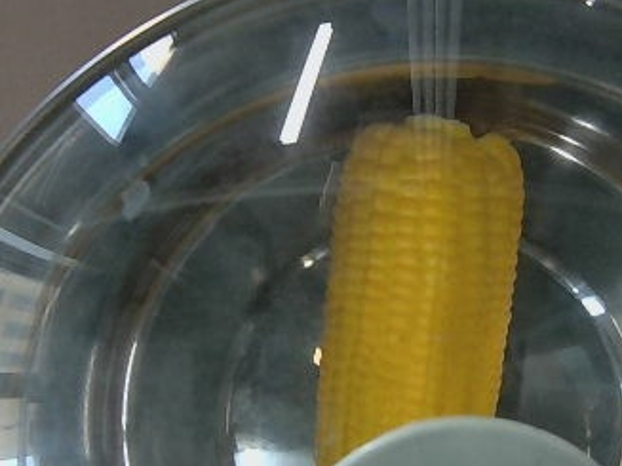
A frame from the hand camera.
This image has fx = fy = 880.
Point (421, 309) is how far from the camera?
219 millimeters.

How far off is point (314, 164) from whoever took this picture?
246 millimeters.

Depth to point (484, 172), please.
221 millimeters.

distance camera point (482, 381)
227 millimeters.

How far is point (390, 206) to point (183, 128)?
54 millimeters.

